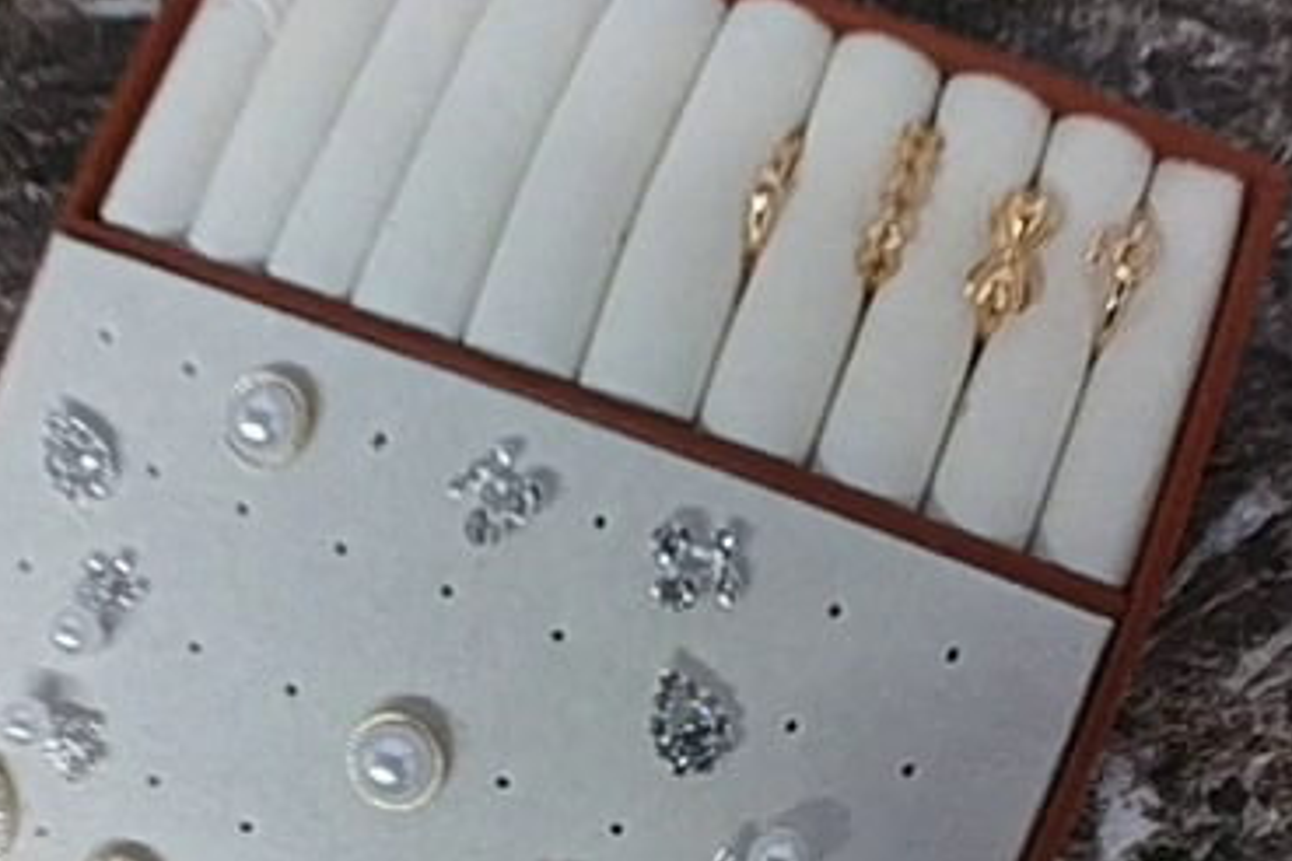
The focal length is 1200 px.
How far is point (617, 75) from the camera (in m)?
0.144
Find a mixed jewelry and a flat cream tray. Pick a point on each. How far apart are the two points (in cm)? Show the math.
Mixed jewelry: at (400, 754), depth ≈ 13.7 cm
Flat cream tray: at (975, 715), depth ≈ 13.4 cm
Gap in the image plane ≈ 6.7 cm
Depth gap = 13.7 − 13.4 = 0.3 cm
Straight-line distance = √(gap in the image plane² + depth gap²) = √(6.7² + 0.3²) = 6.7 cm
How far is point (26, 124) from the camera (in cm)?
17.8
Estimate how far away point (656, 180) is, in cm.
14.3
